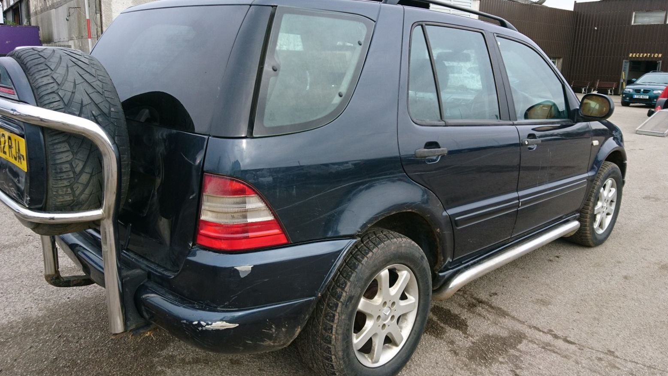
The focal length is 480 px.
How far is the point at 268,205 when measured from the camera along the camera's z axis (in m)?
1.86

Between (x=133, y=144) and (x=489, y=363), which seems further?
(x=489, y=363)

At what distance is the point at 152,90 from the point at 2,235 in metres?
3.00

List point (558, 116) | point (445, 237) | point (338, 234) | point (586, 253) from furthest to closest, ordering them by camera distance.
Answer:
1. point (586, 253)
2. point (558, 116)
3. point (445, 237)
4. point (338, 234)

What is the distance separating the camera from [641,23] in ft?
92.3

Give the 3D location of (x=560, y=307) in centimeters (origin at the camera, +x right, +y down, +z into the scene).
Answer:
(155, 81, 332)

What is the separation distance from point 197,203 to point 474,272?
170 cm

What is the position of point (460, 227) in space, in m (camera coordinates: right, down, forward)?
(0.70, 0.22, 2.69)

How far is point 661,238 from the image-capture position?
473cm

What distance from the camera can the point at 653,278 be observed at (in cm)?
382

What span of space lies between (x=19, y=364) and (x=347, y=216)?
1.87 metres

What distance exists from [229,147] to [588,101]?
9.80 ft

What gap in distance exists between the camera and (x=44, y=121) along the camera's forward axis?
167cm

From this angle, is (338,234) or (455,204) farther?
(455,204)

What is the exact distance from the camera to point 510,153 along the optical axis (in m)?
2.95

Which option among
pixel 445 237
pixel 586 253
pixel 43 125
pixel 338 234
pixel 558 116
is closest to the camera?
pixel 43 125

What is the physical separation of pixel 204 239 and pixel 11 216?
148 inches

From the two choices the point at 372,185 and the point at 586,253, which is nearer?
the point at 372,185

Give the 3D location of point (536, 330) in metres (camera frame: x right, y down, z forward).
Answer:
(1.25, 0.88, 3.00)

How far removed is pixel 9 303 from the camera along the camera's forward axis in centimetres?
307

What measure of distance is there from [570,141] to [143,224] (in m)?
3.01

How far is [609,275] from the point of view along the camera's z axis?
152 inches

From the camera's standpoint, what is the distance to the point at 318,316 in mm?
2135
